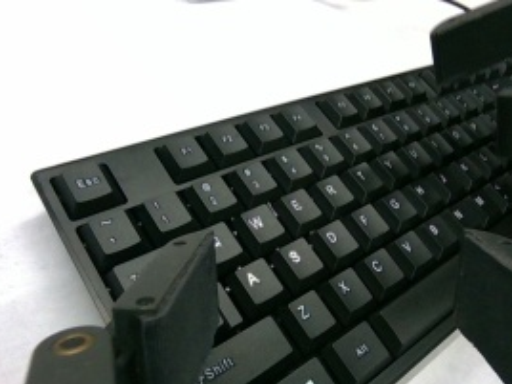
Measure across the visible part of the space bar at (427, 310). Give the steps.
True size ~ 1.6 cm
Edge pixels: (411, 289), (436, 323)
Apparent size = sqrt((436 - 411)**2 + (323 - 289)**2) = 42 px
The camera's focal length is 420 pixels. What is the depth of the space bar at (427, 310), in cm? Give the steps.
Depth = focal length * true size / apparent size = 420 * 1.6 / 42 = 16.0 cm
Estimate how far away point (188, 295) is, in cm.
8.1
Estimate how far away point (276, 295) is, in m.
0.14
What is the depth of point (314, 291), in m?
0.15
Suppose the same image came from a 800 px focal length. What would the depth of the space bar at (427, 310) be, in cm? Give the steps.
Depth = focal length * true size / apparent size = 800 * 1.6 / 42 = 30.5 cm
